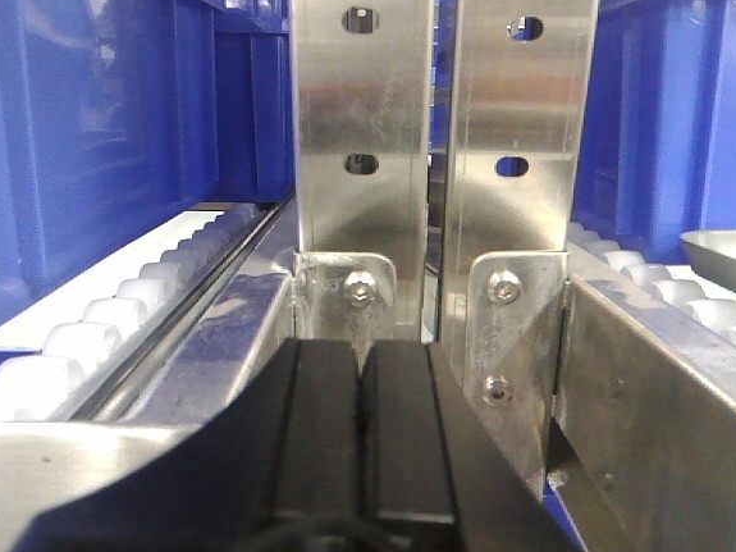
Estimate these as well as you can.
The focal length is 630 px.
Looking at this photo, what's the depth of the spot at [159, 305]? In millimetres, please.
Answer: 362 mm
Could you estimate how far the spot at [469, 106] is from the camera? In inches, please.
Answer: 9.0 in
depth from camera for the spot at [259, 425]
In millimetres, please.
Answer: 87 mm
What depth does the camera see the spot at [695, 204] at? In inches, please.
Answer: 15.6 in
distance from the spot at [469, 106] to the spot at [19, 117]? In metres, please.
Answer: 0.183 m
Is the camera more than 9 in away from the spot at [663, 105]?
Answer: Yes
